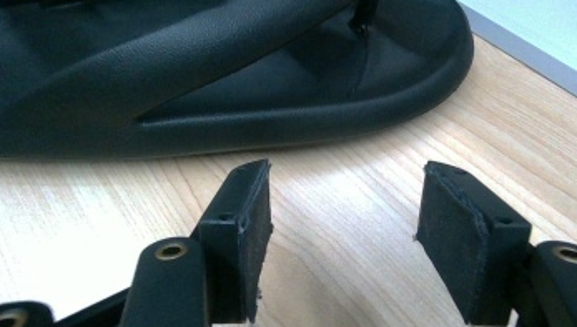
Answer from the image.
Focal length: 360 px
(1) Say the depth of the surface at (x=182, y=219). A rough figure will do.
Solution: Maybe 6 inches.
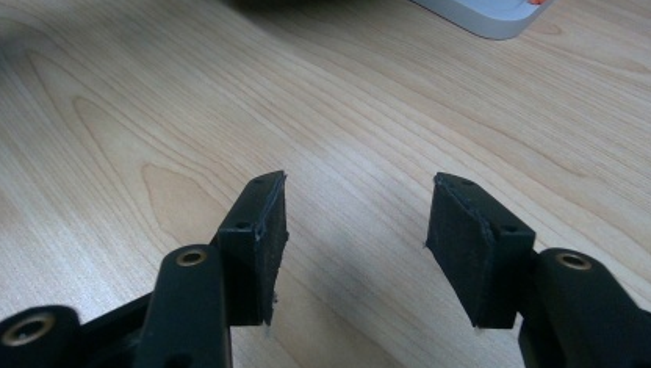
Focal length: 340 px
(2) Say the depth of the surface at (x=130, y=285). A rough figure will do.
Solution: Maybe 5 inches.
